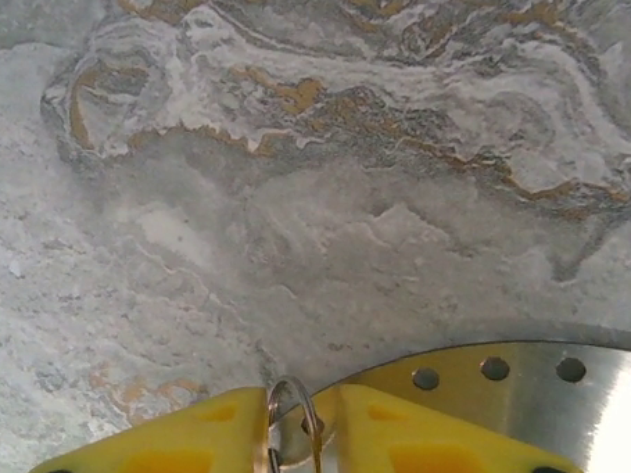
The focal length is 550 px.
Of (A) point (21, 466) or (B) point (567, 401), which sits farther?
(A) point (21, 466)

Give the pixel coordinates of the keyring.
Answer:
[294, 466]

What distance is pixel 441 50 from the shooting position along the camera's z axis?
0.279 ft

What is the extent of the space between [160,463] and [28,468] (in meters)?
0.076

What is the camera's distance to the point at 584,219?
0.086 metres

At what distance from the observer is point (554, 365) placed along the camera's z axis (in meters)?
0.092

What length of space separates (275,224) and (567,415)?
5.9 centimetres

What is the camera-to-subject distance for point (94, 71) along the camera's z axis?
10.0 cm

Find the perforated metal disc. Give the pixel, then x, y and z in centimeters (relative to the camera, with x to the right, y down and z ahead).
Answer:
[534,391], at (3.7, 2.6, 9.4)

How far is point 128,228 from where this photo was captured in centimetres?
10.6

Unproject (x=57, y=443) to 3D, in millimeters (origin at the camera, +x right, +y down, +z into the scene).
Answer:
(-59, 47, 123)

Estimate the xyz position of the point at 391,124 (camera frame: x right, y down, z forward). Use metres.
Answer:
(0.012, -0.019, 0.090)

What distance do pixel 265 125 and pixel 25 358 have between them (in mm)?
77

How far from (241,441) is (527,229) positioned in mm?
54

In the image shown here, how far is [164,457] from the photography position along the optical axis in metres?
0.073

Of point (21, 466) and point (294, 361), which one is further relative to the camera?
point (21, 466)

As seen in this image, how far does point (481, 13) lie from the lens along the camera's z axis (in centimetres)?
8.2

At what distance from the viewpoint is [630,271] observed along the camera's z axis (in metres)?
0.086

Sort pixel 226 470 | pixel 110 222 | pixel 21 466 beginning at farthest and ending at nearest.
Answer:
1. pixel 21 466
2. pixel 110 222
3. pixel 226 470
